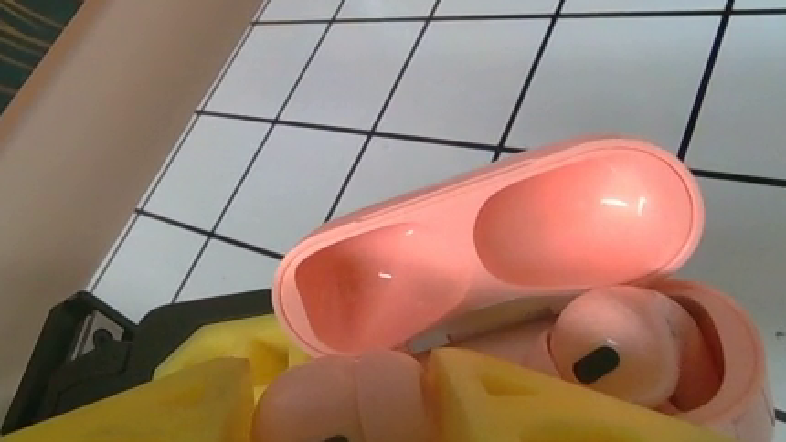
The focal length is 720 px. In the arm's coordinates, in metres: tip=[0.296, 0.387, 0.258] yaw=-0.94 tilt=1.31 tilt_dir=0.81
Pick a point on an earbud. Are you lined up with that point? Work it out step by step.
Earbud: pixel (335, 420)
Spot straight below the gripper: (340, 394)
Gap right in the image ≈ 0.005 m
Gap up in the image ≈ -0.008 m
Image right, in the arm's axes = (cos(yaw), sin(yaw)) = (cos(-0.94), sin(-0.94)) = (0.590, -0.808)
Image up, in the arm's axes = (-sin(yaw), cos(yaw)) = (0.808, 0.590)
Move = gap right × image right + gap up × image up = 0.005 × (0.590, -0.808) + (-0.008) × (0.808, 0.590) = (-0.004, -0.009) m
Target = tip + move = (0.296, 0.387) + (-0.004, -0.009) = (0.292, 0.378) m
Distance to move = √((-0.004)² + (-0.009)²) = 0.010 m
Lined up (within 0.02 m)? 0.010 < 0.02, so yes
